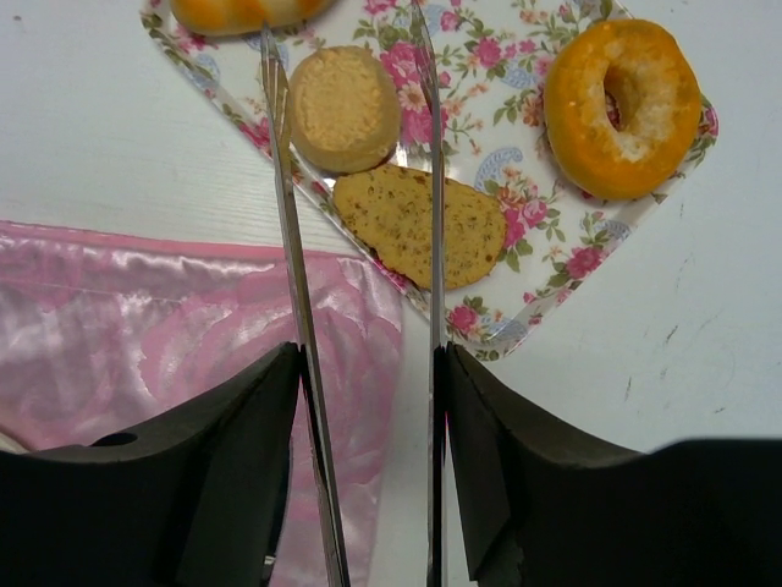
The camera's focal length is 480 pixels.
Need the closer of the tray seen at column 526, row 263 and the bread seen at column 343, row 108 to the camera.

The bread

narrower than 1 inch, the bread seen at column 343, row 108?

No

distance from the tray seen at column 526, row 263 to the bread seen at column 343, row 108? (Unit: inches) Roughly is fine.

6 inches

